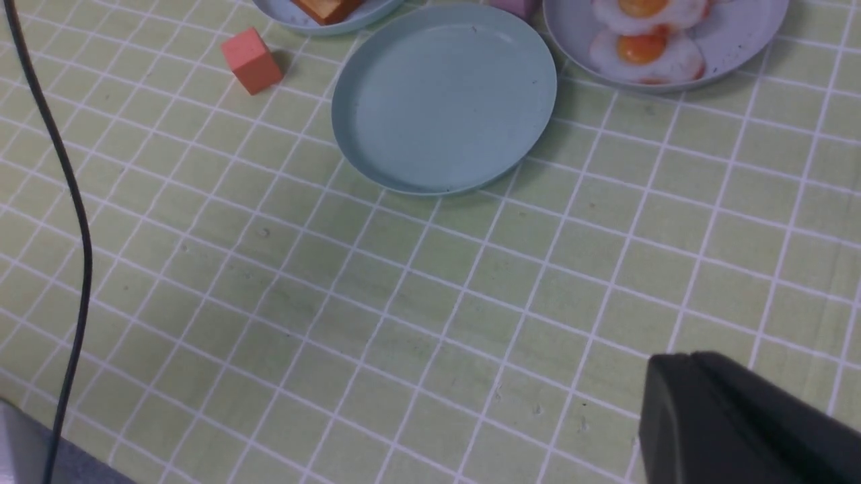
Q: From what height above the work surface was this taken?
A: 414 mm
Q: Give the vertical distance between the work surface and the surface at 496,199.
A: 0 mm
